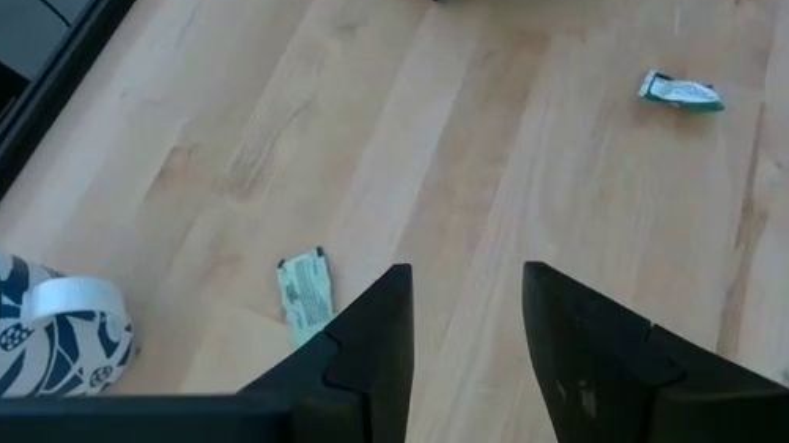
TCP centering move for the white mug located at (3, 335) (millimeters): left 197, down 84
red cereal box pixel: Not in the image
